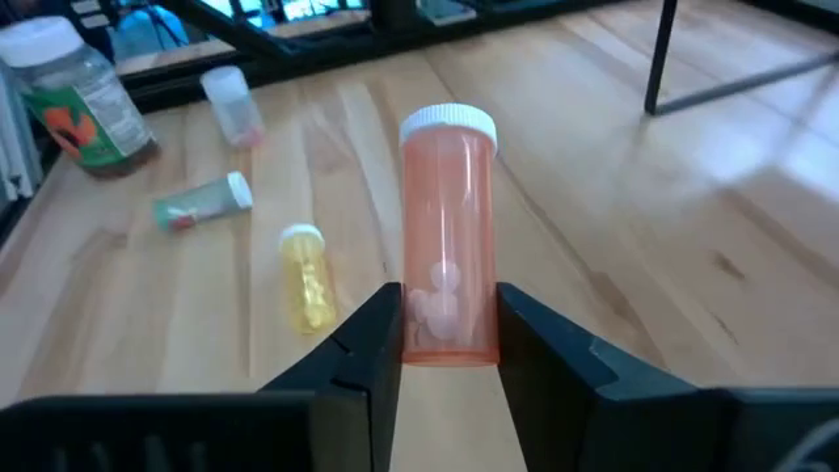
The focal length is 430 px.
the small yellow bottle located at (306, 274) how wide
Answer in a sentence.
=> Edge to edge, the small yellow bottle located at (306, 274) spans 2.5 centimetres.
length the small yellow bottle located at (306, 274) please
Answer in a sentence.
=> The longest visible dimension of the small yellow bottle located at (306, 274) is 6.5 centimetres.
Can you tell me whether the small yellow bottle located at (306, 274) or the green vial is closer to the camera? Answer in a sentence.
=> Weighing the small yellow bottle located at (306, 274) against the green vial for camera distance, the nearer is the small yellow bottle.
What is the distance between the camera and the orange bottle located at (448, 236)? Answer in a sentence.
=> The camera sees the orange bottle located at (448, 236) at a depth of 9.4 centimetres.
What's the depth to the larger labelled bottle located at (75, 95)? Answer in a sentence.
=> The larger labelled bottle located at (75, 95) is at a depth of 31.1 centimetres.
